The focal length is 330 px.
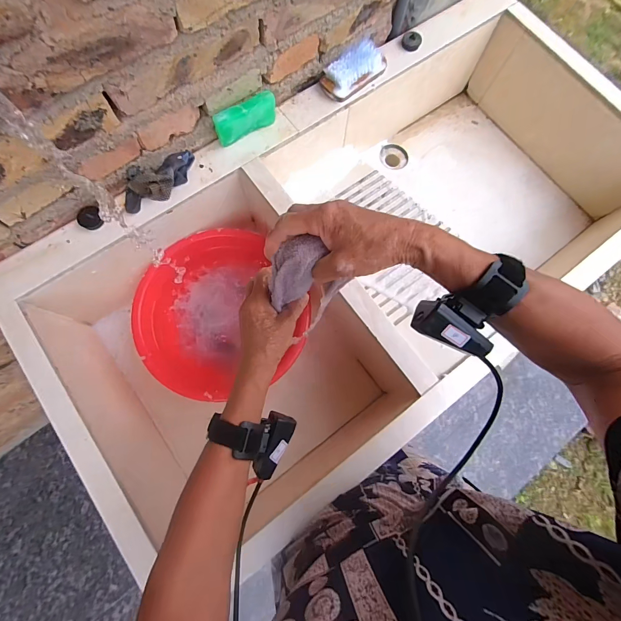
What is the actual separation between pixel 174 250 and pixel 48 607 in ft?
4.389

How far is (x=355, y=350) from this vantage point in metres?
0.670

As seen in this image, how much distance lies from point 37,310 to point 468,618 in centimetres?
65.8

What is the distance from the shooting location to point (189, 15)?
1.299 feet

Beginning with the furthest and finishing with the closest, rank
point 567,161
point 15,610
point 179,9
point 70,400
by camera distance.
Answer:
point 15,610 → point 567,161 → point 70,400 → point 179,9

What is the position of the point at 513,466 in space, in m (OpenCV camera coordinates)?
(0.759, 0.583, 1.237)

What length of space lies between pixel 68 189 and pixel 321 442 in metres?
0.593

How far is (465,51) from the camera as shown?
729 millimetres

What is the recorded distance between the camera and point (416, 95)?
0.758m

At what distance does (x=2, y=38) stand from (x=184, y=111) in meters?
0.216

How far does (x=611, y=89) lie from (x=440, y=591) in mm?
982

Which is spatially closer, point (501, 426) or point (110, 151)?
point (110, 151)

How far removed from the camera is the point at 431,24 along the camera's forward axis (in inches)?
26.56

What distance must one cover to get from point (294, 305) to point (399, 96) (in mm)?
580

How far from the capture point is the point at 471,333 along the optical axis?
0.951 feet

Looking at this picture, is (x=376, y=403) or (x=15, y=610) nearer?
(x=376, y=403)

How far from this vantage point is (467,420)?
124.7 centimetres

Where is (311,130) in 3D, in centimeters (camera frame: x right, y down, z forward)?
(0.2, -33.1, 60.6)

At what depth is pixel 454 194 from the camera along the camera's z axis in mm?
768

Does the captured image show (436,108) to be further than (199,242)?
Yes

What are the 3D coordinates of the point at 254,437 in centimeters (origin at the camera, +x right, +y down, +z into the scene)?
(-5.9, 13.2, 34.3)

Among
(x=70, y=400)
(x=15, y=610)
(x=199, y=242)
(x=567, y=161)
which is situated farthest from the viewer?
(x=15, y=610)

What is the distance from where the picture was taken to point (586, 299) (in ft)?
0.871
